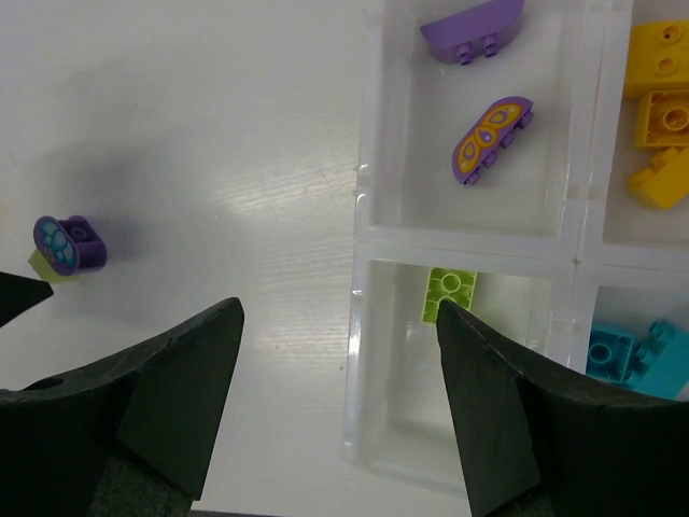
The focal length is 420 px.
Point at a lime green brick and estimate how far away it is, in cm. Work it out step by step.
Location: (453, 284)
Edges: (426, 293), (471, 301)
Size in pixels = √((471 - 426)² + (301 - 293)²) = 46 px
Actual size ≈ 3.1 cm
Distance from the camera = focal length × actual size / size in pixels = 420 × 3.1 / 46 = 28.3 cm
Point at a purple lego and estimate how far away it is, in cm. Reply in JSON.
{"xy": [481, 29], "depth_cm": 25.4}
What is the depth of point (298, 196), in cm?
33.7
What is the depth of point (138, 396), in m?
0.08
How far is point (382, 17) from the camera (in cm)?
23.1
